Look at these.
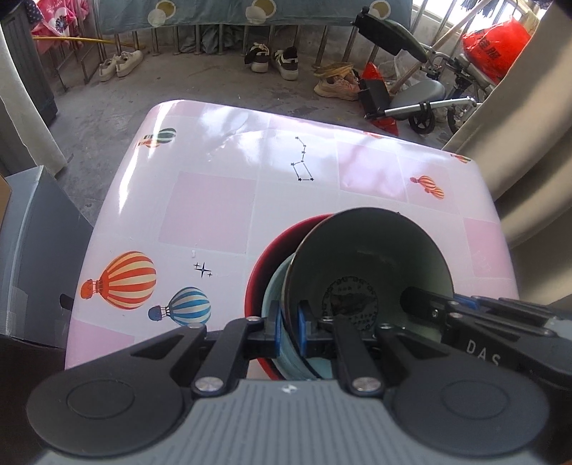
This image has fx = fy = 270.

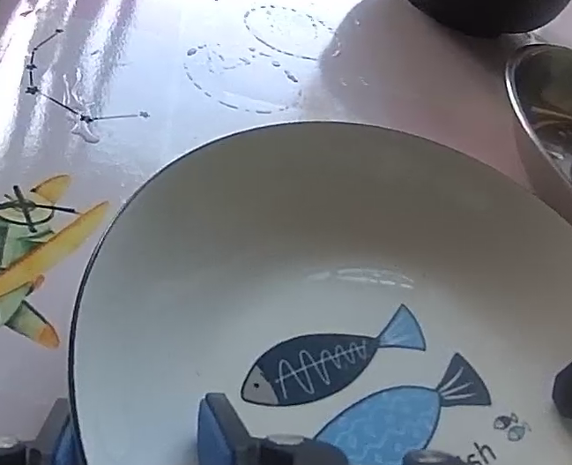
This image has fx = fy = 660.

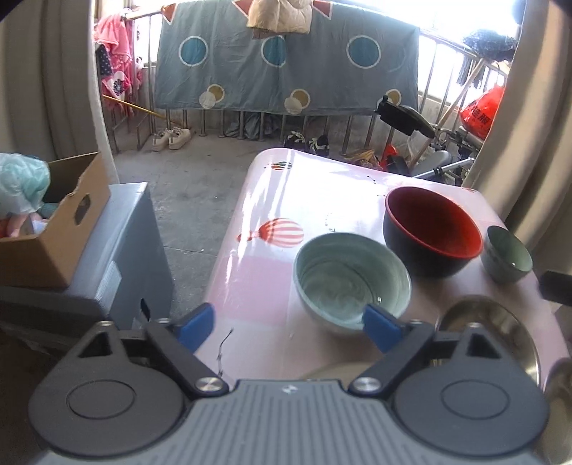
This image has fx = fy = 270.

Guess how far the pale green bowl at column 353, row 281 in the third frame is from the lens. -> around 0.296 meters
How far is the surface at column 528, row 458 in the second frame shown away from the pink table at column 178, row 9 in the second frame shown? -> around 0.265 meters
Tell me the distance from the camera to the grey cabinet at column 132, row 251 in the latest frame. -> around 0.540 meters
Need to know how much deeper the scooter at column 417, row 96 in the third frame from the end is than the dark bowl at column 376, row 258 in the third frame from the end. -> around 0.558 meters
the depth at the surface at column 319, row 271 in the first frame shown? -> around 0.164 meters
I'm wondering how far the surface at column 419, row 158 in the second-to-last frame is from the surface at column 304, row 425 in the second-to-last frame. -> around 0.099 meters
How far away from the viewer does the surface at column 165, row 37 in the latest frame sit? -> around 1.348 meters
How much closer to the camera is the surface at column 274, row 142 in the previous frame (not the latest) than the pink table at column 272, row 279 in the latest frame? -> 0.128 meters
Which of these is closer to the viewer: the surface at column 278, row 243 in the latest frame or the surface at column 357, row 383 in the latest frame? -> the surface at column 357, row 383 in the latest frame
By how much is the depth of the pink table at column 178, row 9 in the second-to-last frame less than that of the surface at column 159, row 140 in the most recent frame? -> 1.332 meters
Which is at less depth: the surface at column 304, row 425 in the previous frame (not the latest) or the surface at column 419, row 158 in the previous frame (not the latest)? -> the surface at column 304, row 425 in the previous frame (not the latest)
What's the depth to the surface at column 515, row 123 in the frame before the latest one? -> around 0.288 meters
